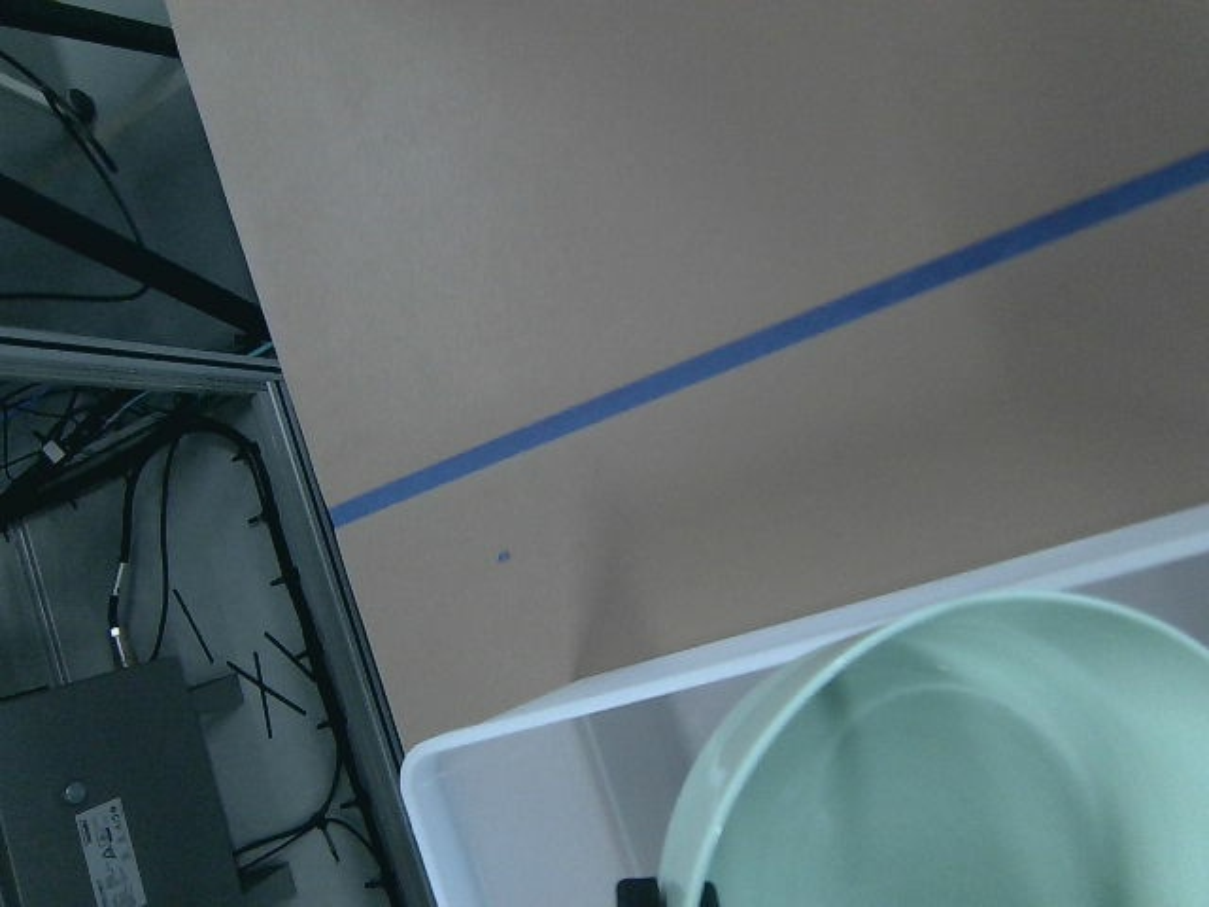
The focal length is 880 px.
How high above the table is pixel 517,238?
about 0 centimeters

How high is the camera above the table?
about 33 centimeters

